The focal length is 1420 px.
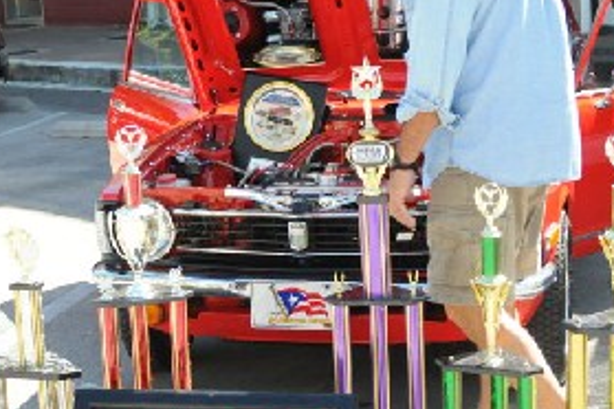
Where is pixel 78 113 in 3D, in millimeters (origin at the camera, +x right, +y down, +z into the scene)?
(-2298, -917, 14211)

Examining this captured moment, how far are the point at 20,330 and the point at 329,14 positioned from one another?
2.71m

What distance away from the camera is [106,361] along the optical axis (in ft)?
13.9

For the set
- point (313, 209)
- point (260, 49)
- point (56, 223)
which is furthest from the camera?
point (56, 223)

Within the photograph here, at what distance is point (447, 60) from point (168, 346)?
2502 millimetres

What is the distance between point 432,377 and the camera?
5.88 metres

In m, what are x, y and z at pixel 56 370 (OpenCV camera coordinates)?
(-0.76, 0.50, 4.23)

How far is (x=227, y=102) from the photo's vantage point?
6697 millimetres

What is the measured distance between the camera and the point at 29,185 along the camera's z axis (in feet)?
34.5

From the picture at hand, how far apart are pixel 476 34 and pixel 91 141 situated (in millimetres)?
8626

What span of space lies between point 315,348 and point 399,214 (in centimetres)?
233

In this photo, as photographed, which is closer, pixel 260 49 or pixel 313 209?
pixel 313 209

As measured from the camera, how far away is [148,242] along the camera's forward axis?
4175 mm

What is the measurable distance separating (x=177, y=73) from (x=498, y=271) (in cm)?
339

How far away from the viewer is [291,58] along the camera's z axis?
260 inches

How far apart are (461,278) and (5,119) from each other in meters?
10.4

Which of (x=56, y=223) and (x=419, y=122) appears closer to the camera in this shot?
(x=419, y=122)

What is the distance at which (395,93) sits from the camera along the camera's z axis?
6.49 m

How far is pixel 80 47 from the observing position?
18529 millimetres

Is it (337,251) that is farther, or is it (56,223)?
(56,223)

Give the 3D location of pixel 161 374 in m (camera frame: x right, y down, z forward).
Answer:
(-0.63, 0.74, 6.08)

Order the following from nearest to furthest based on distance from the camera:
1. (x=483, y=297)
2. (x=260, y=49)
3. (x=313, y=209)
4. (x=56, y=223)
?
(x=483, y=297)
(x=313, y=209)
(x=260, y=49)
(x=56, y=223)

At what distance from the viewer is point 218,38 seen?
658cm
